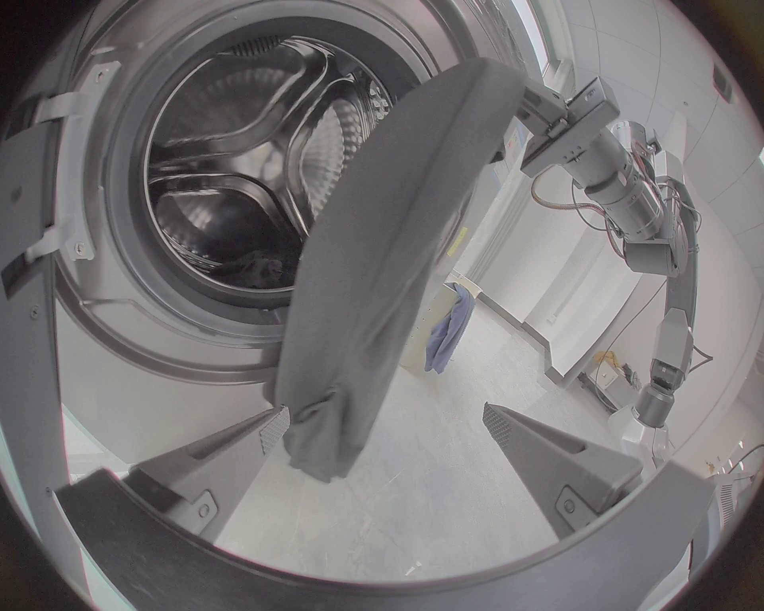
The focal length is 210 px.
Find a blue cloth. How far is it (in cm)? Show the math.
Location: (447, 334)
Edge pixels: (435, 325), (462, 334)
Size in the image = √((462 - 435)² + (334 - 325)²) = 28 px
True size ≈ 8.9 cm
Depth = focal length × true size / size in the image = 210 × 8.9 / 28 = 66.8 cm
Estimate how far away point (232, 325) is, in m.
0.180
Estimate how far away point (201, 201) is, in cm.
28.7
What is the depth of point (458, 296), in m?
0.568
